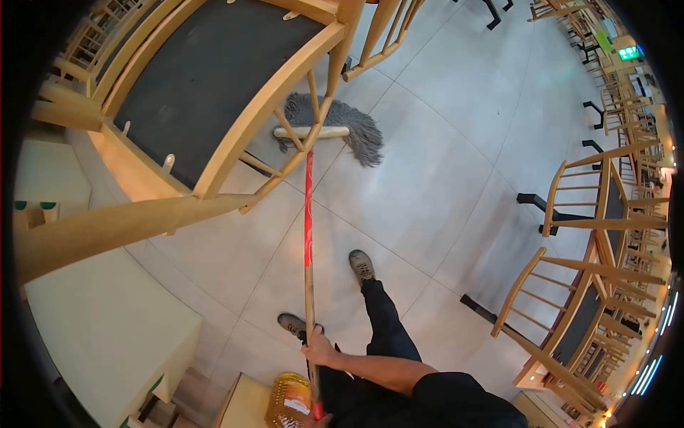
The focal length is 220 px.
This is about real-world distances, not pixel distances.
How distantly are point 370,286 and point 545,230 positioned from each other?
894mm

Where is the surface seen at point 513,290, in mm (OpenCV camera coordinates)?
(733, 305, 755)

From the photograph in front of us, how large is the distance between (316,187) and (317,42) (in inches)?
32.70

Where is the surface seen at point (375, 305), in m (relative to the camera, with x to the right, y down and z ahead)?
(0.102, 0.332, 0.843)

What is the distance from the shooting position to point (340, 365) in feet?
1.364

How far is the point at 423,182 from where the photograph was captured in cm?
110.5

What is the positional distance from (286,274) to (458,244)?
0.981 m

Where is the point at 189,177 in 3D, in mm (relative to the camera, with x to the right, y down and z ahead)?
(-252, -71, 273)

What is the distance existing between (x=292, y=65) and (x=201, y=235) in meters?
1.045

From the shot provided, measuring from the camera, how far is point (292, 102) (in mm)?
968

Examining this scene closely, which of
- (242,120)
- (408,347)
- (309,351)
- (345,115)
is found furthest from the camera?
(345,115)

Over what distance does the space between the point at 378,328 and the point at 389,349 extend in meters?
0.128

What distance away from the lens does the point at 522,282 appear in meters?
0.748

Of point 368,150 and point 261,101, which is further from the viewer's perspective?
point 368,150

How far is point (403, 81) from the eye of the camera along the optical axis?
40.79 inches

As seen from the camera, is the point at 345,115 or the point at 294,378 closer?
the point at 345,115

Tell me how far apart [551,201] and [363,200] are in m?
0.982

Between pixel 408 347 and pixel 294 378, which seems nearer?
pixel 408 347

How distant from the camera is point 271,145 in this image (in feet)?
3.276

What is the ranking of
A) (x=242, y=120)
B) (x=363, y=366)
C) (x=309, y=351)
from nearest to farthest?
(x=242, y=120) → (x=363, y=366) → (x=309, y=351)

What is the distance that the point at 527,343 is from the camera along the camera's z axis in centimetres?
52.3

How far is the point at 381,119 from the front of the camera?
105.3 cm

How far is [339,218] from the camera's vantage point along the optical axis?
1.075 m
